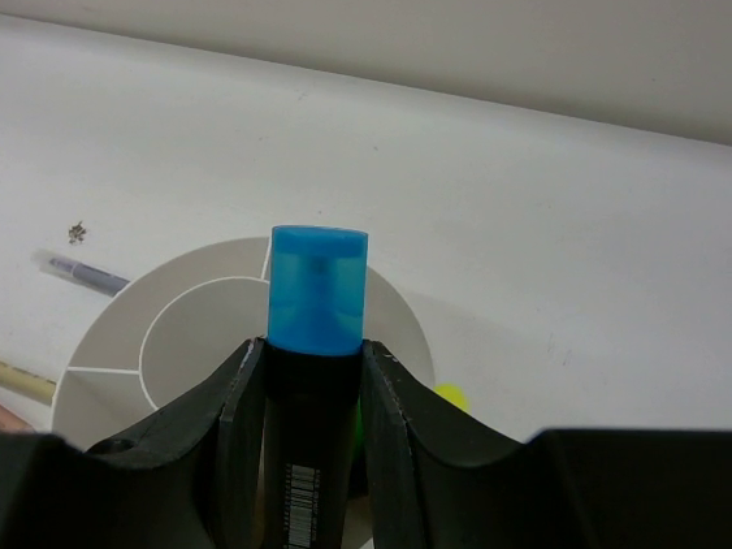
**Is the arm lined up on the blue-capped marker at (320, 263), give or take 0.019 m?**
Nope

